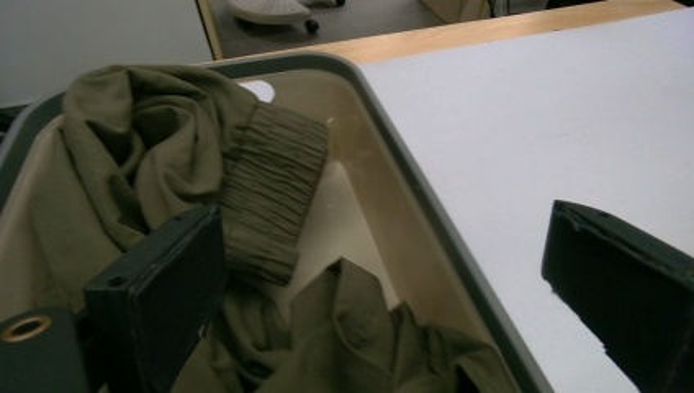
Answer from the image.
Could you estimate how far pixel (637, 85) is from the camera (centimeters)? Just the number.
37.6
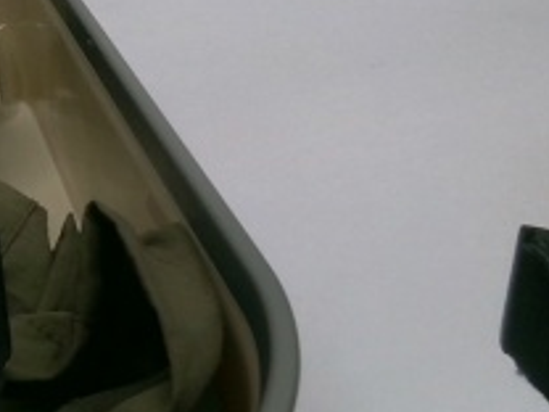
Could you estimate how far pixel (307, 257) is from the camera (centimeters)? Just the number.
23.5
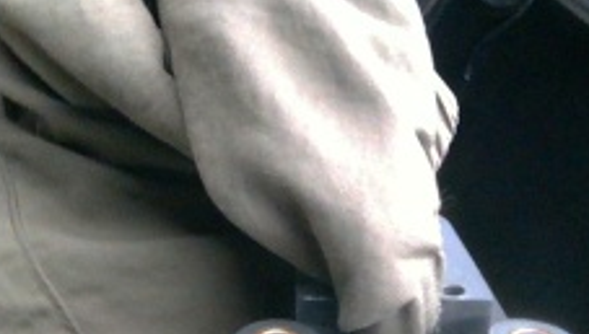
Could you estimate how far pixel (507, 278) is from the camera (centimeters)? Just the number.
134.9
